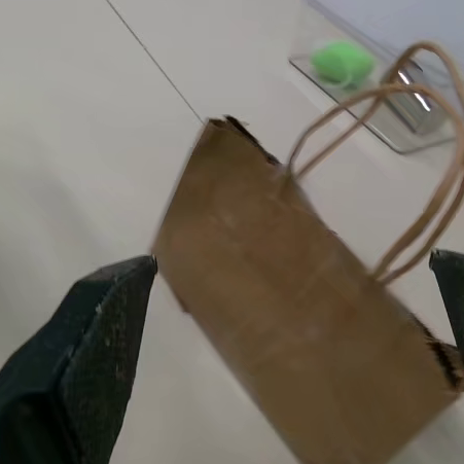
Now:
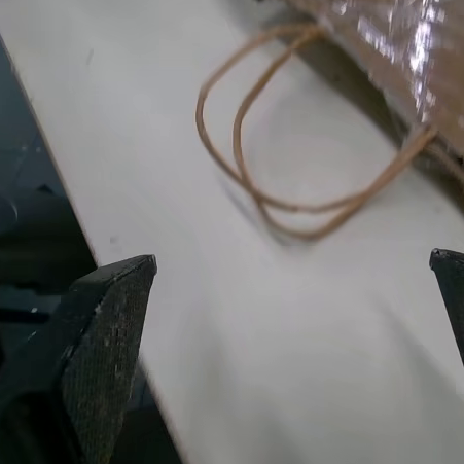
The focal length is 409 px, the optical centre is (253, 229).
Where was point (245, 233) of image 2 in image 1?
out of view
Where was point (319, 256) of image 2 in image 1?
out of view
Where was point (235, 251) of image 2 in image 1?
out of view
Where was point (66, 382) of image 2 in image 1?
on the gripper
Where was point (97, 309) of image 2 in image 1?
on the gripper
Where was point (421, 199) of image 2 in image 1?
out of view
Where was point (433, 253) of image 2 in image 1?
on the gripper
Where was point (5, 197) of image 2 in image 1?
out of view
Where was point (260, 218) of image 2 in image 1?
out of view
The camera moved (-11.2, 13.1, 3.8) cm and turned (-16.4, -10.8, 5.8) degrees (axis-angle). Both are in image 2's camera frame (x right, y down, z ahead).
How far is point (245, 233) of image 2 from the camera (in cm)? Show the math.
Same point in image 1: out of view, so can't triangulate
Depth by eye ≈ 18.9 cm
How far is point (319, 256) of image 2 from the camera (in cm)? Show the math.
Same point in image 1: out of view, so can't triangulate
Depth by eye ≈ 18.0 cm
